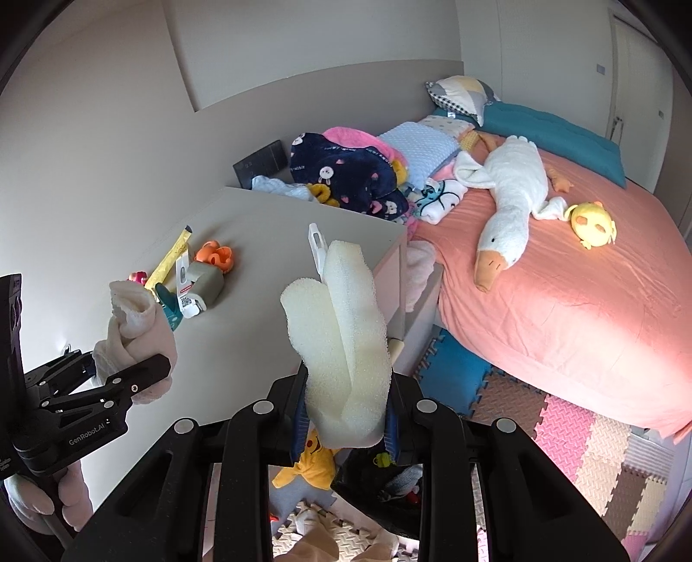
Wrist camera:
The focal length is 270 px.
width of the foam sponge near [337, 328] in scene (mm): 32
